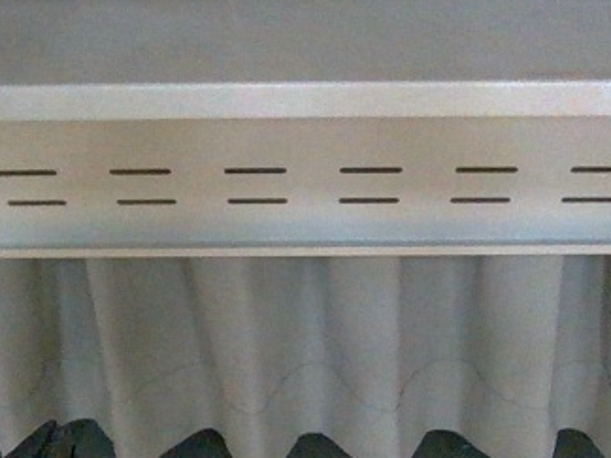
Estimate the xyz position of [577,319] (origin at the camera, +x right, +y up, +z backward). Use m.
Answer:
(0.270, -0.090, -0.749)

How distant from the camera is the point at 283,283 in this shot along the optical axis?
0.76m

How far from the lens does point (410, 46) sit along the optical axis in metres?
0.46

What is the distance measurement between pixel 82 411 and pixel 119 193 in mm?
348

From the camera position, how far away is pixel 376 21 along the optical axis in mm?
487

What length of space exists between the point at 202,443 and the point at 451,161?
42.8 cm

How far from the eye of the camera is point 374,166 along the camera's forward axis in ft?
1.84

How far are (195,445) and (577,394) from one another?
1.324ft

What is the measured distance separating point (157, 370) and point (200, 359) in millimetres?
51

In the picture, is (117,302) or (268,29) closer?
(268,29)

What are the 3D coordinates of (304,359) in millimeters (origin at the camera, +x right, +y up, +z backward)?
(-1, -133, -762)

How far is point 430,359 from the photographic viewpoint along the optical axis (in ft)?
2.57

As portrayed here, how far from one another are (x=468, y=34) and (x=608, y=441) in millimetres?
491

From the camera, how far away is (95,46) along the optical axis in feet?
1.53

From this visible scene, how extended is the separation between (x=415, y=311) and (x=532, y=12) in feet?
1.13

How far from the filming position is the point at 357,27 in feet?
1.58

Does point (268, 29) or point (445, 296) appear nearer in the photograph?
point (268, 29)

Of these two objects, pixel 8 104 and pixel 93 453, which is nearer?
pixel 8 104

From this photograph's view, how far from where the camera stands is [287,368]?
75.3 cm

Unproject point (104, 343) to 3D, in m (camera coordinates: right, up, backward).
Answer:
(-0.194, -0.111, -0.715)

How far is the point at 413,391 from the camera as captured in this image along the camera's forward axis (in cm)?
79.3
